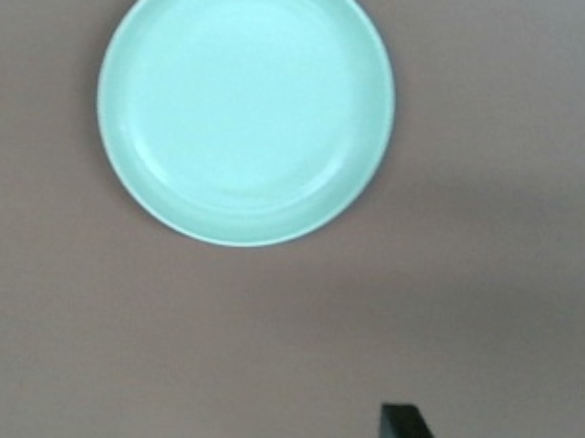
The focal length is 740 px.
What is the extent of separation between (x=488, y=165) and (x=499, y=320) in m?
0.122

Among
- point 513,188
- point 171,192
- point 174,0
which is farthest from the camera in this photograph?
point 513,188

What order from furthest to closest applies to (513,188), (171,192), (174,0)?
1. (513,188)
2. (171,192)
3. (174,0)

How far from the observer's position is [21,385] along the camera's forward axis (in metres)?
0.566

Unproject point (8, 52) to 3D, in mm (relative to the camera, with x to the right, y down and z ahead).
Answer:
(-197, -115, 489)

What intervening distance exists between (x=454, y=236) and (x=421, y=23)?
15.7cm

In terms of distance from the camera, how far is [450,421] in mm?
608

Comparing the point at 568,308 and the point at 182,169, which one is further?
the point at 568,308

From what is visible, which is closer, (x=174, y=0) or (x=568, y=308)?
(x=174, y=0)

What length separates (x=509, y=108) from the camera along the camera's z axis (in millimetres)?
537

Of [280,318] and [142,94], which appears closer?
[142,94]

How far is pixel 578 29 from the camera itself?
525 mm

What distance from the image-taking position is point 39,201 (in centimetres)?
52.4

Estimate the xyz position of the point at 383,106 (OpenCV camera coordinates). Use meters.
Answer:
(0.060, -0.077, 0.504)

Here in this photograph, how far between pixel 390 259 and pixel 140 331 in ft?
0.641

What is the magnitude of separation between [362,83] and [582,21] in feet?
0.525

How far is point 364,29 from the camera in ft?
1.594

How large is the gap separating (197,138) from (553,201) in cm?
26.4

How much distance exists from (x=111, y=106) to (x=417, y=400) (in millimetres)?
326

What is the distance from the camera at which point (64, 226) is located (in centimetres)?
53.1

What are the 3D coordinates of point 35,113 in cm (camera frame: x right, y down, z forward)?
(-18.2, -7.4, 50.4)

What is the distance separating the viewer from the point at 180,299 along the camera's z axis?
0.557m

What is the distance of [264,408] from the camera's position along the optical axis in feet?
1.937
